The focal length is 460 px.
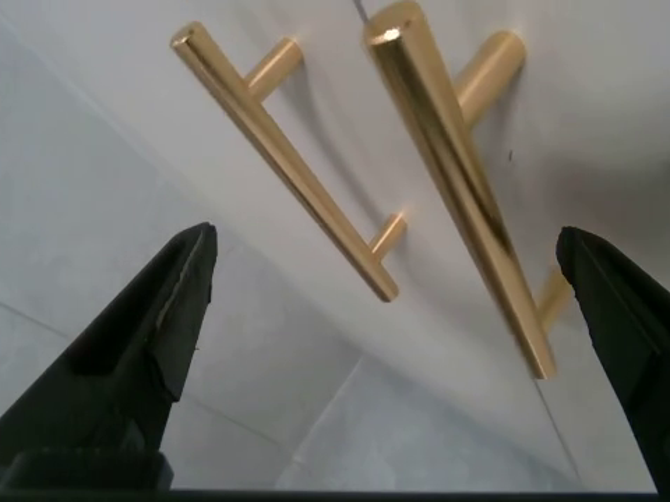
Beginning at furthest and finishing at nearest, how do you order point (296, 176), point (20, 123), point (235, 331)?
point (235, 331) → point (20, 123) → point (296, 176)

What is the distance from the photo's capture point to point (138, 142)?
521 millimetres

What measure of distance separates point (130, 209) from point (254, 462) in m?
0.481

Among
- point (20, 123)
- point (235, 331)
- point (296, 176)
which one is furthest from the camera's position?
point (235, 331)

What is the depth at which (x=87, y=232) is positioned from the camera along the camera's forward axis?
0.526 metres

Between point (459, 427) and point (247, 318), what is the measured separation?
37.7cm

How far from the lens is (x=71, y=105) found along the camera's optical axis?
18.94 inches

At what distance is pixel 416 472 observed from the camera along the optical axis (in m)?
0.721

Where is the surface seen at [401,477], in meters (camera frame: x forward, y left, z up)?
(0.727, -0.106, -0.361)

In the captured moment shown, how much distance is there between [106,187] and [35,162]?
0.070 metres

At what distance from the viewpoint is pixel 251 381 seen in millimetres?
733

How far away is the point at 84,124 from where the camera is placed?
49.4cm

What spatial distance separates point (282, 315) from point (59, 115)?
1.323 feet

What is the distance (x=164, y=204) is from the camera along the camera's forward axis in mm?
570

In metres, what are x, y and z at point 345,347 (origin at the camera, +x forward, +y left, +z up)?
(0.848, -0.021, -0.179)

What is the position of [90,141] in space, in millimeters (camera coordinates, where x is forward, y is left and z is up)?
(502, 260, 117)

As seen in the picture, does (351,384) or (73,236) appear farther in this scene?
(351,384)

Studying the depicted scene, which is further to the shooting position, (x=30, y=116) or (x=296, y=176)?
(x=30, y=116)

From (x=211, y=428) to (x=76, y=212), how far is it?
38.0 cm

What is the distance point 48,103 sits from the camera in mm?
468

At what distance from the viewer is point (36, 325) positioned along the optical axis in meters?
0.521

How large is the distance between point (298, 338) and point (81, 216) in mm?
377
